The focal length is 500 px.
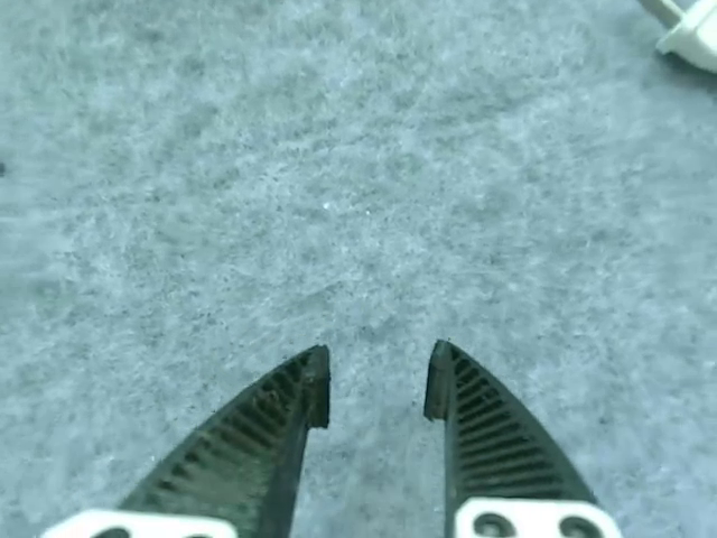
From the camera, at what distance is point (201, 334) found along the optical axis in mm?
150

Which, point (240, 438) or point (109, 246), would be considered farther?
point (109, 246)

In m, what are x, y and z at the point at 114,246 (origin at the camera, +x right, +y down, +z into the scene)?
(-0.077, -0.007, 0.153)

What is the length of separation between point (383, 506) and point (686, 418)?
0.088 metres

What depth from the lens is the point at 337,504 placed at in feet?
0.481

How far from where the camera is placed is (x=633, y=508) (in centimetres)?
14.1

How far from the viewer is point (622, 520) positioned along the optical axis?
141 millimetres

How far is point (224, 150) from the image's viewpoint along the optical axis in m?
0.151

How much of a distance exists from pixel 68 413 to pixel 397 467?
0.327 feet

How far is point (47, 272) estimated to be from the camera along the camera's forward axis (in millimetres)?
154

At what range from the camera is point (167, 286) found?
0.496 feet

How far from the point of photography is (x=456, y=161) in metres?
0.145

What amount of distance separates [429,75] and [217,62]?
63 mm

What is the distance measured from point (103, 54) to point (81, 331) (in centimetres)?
8.4

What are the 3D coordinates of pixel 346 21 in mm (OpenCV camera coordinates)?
(-7, -73, 149)

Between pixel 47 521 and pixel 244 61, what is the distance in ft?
0.498

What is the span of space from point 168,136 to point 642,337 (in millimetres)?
149

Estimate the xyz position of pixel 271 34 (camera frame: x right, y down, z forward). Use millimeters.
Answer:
(-30, -70, 150)

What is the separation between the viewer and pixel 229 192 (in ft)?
0.493

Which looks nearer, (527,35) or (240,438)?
(240,438)
